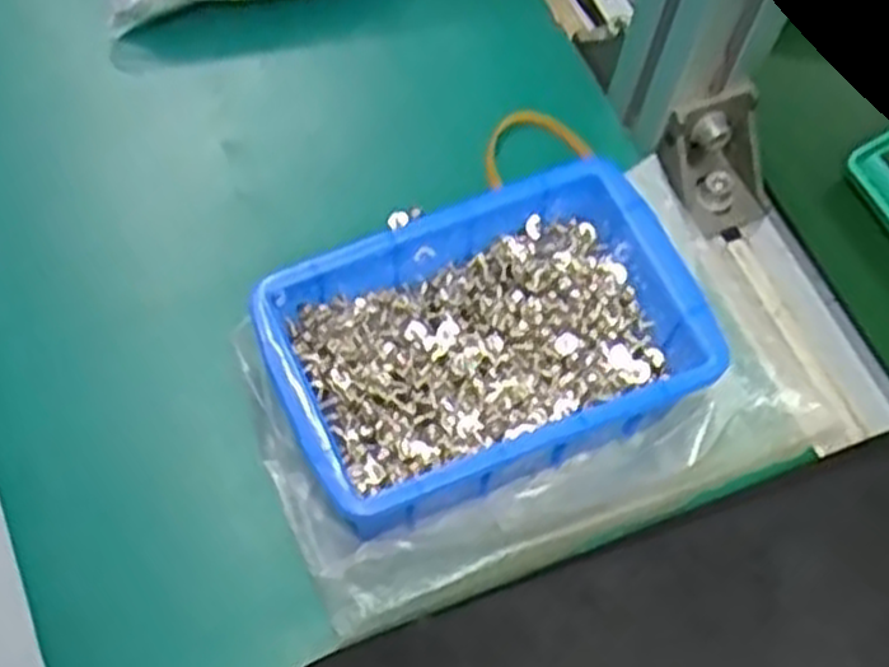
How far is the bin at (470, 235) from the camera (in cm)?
36.0
